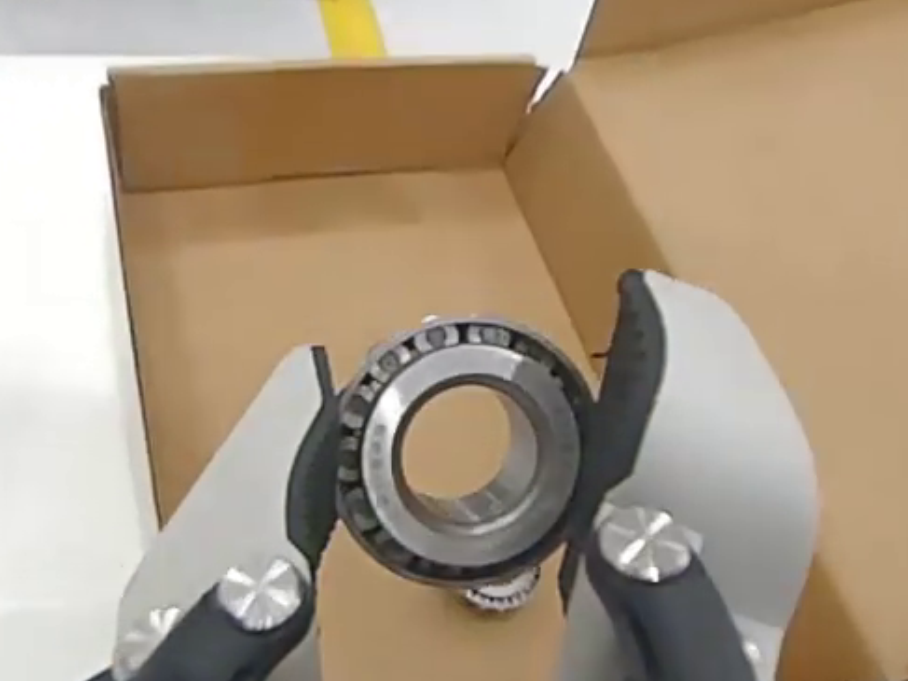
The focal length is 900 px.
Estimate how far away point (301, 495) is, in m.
0.105
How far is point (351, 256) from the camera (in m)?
0.427
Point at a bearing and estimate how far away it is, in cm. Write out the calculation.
Position in the image: (470, 362)
Edges: (465, 321), (465, 592)
Size in the image = 592 - 321 = 271 px
Actual size ≈ 3.8 cm
Distance = focal length · actual size / size in the image = 900 · 3.8 / 271 = 12.6 cm
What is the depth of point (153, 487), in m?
0.337
